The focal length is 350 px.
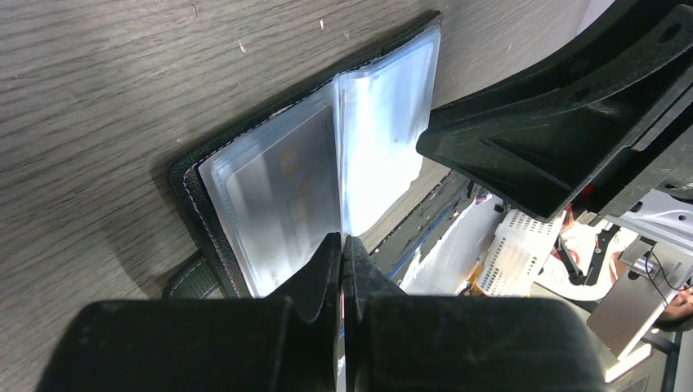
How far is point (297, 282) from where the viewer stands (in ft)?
0.298

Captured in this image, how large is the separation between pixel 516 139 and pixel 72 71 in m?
0.175

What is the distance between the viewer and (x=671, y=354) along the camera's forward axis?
13.628ft

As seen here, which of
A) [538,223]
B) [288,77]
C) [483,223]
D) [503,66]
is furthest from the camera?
[538,223]

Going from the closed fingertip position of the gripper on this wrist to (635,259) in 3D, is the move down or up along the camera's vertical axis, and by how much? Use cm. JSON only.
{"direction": "down", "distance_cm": 14.3}

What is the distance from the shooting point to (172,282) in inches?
4.86

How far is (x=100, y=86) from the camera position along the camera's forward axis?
80mm

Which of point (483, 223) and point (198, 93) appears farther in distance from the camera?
point (483, 223)

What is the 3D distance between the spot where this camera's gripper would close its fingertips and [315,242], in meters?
0.029

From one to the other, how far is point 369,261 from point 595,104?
121 mm

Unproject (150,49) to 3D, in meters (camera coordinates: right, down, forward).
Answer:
(-0.048, -0.036, 0.085)

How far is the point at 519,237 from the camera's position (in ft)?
2.444

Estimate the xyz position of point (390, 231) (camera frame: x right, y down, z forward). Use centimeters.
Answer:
(3.5, 2.7, 28.1)

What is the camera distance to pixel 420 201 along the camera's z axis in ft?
1.022

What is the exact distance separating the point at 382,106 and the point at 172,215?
0.329ft

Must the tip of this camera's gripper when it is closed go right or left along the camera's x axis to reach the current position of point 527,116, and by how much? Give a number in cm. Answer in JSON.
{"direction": "right", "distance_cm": 8.7}

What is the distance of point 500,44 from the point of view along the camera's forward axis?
11.42 inches

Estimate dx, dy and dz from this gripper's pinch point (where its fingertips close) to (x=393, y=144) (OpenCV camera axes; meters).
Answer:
(0.028, -0.046, 0.041)

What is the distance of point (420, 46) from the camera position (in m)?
0.171

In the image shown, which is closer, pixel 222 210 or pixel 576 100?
pixel 222 210

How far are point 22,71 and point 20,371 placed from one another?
0.266ft

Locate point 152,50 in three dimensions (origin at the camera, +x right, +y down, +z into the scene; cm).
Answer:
(-4.7, -3.6, 8.5)

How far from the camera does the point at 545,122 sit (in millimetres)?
164

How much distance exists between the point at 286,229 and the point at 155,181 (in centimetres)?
6.0

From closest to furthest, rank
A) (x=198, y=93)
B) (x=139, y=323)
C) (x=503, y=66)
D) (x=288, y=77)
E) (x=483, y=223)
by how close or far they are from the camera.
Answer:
(x=139, y=323), (x=198, y=93), (x=288, y=77), (x=503, y=66), (x=483, y=223)

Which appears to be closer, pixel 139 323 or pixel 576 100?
pixel 139 323

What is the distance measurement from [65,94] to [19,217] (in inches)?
1.19
